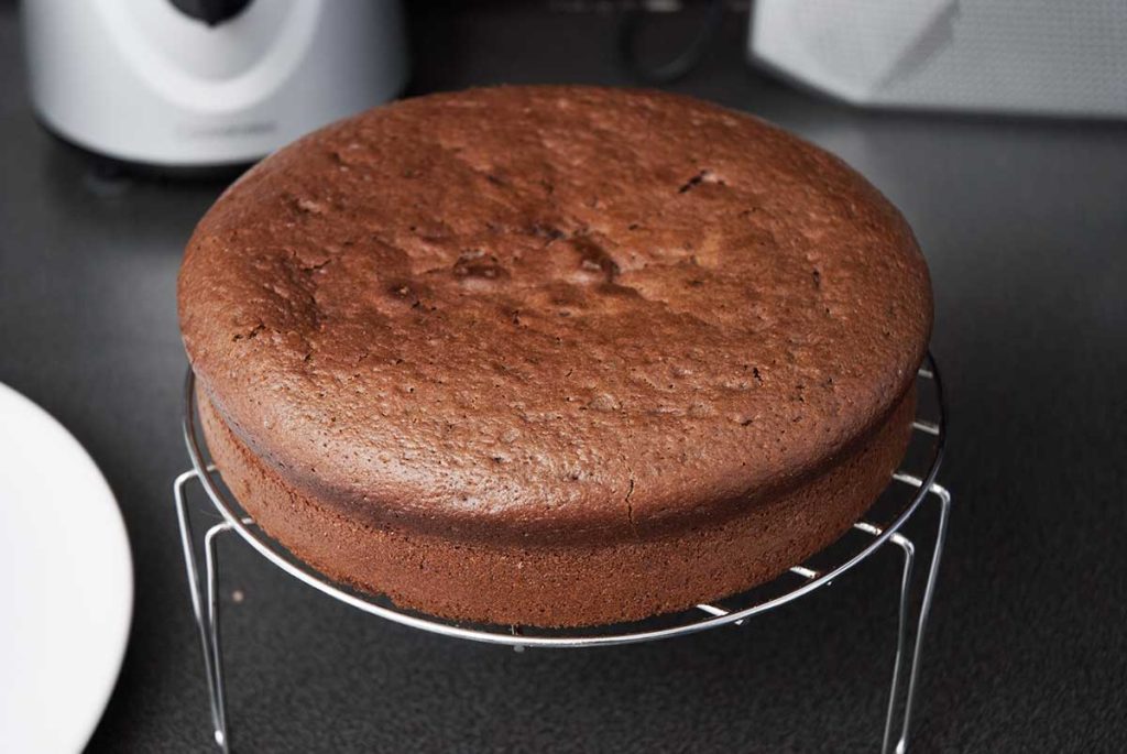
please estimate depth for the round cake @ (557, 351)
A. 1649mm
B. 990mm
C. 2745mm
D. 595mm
D
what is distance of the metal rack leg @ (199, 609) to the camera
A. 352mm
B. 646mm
B
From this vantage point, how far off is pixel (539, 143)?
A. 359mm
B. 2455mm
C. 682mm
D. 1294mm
C
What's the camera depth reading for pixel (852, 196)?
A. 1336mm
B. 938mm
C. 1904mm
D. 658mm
D
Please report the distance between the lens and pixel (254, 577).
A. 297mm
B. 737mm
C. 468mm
B
